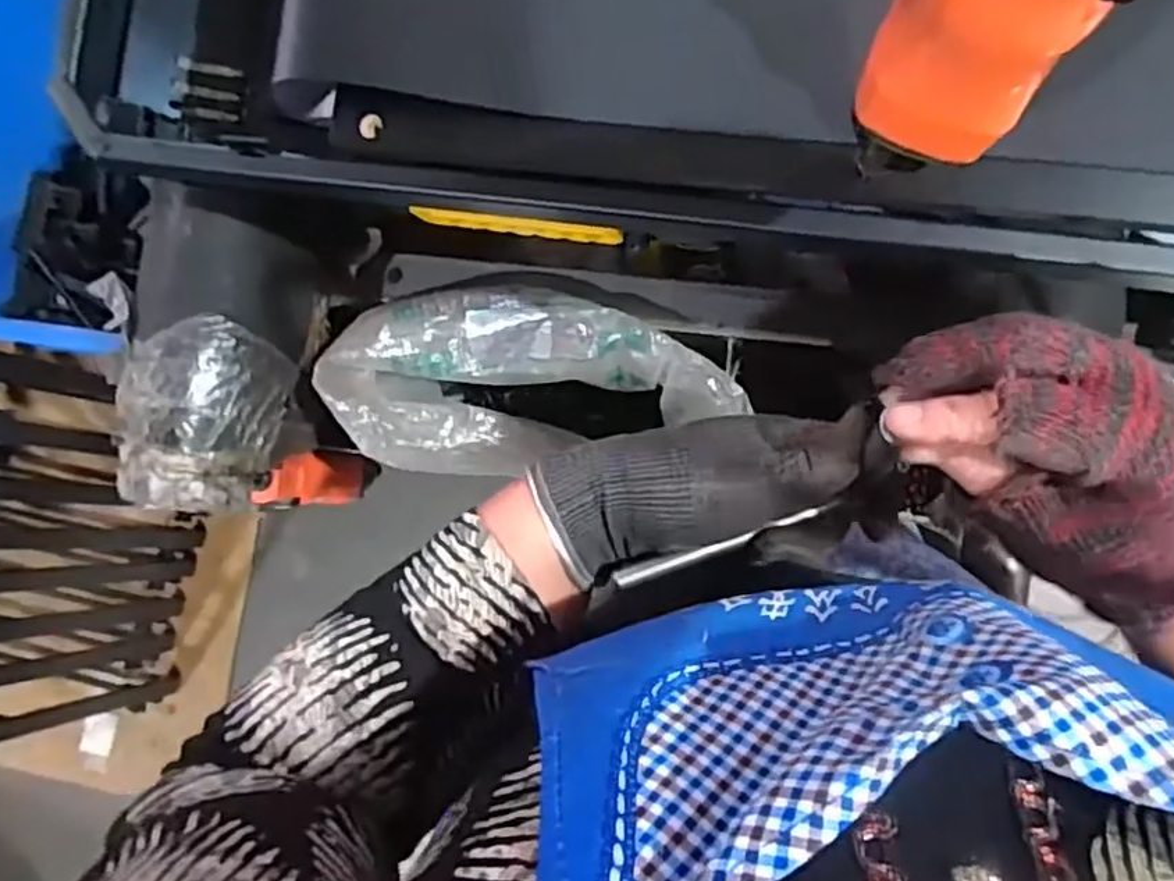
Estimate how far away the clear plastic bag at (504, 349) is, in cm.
58.7
